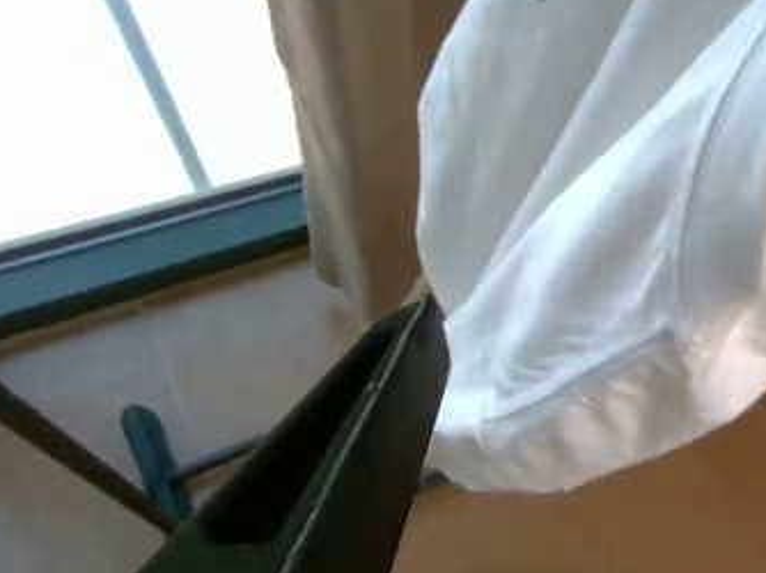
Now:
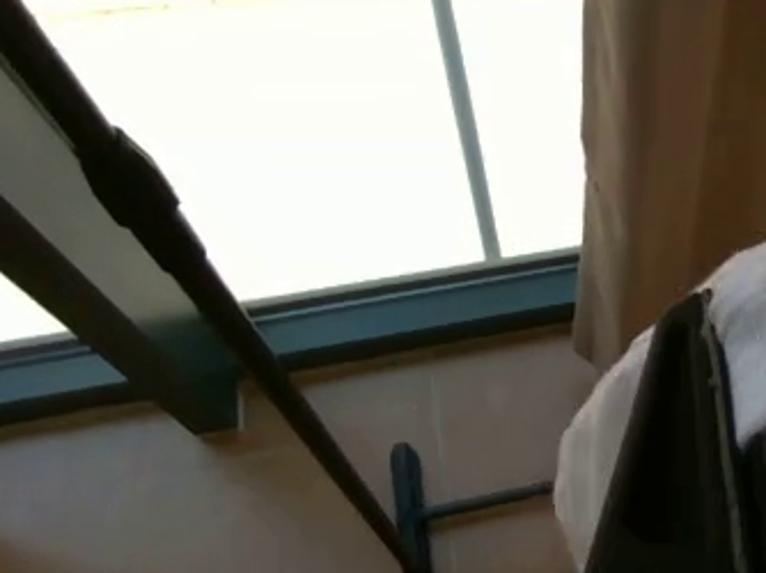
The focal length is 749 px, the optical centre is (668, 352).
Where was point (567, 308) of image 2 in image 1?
[300, 232]
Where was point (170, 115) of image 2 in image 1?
out of view
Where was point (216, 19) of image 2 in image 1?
out of view
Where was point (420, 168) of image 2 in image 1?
[81, 93]
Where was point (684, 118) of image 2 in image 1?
[384, 23]
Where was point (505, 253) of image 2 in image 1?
[215, 180]
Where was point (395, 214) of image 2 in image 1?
[60, 150]
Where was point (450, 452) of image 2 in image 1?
[194, 405]
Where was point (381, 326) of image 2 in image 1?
[76, 281]
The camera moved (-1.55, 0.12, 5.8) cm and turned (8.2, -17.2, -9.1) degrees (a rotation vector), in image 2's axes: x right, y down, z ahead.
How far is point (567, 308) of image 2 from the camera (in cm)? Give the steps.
In image 1: (300, 232)
Lens distortion: small
With the camera's turn undone = (300, 232) rotated by (-8.2, 17.2, 9.1) degrees = (565, 312)
Shift in y = 312 - 308 = 4 px, too small to triangulate
Depth ~ 127.5 cm
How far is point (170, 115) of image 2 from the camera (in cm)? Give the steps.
In image 1: out of view, so can't triangulate
Depth ~ 86.2 cm
